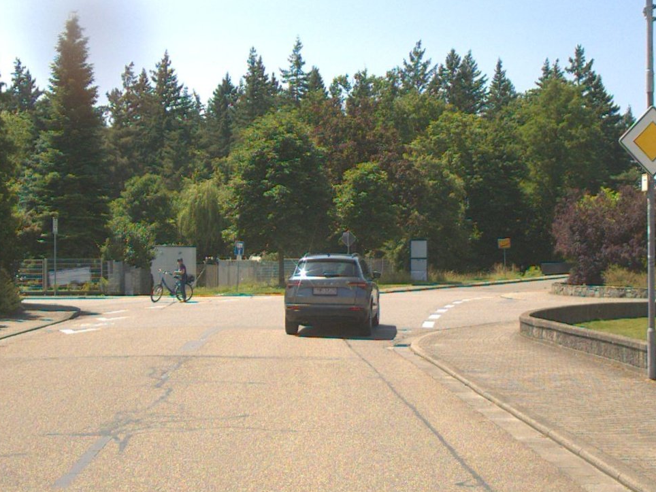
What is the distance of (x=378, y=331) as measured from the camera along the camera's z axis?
23497 millimetres

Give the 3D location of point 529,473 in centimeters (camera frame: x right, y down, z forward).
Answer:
(146, 157, 803)

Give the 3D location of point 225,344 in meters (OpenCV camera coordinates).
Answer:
(-1.82, 1.67, 19.52)

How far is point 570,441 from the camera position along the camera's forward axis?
30.9 ft

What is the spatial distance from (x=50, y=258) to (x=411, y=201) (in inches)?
960

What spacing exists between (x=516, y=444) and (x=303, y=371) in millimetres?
6061

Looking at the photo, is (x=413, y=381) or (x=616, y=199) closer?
(x=413, y=381)

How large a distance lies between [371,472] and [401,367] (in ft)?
26.7

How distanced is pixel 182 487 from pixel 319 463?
51.7 inches

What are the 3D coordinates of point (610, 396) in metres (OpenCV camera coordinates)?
(3.08, 1.57, 12.12)

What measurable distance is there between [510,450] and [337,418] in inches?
90.0

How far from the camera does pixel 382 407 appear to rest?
11618mm

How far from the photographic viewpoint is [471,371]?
1523cm

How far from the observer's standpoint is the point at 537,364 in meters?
15.6

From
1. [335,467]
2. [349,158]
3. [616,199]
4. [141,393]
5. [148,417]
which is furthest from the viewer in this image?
[349,158]

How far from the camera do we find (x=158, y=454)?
8.66 m

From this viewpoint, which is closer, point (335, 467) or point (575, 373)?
point (335, 467)

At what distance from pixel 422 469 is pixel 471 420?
275 cm

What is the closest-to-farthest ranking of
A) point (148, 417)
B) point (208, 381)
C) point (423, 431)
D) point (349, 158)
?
point (423, 431), point (148, 417), point (208, 381), point (349, 158)

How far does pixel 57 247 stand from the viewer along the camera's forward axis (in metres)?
55.7

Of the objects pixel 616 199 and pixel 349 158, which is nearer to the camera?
pixel 616 199

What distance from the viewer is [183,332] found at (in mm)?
23124

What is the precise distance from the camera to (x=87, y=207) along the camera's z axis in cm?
5783
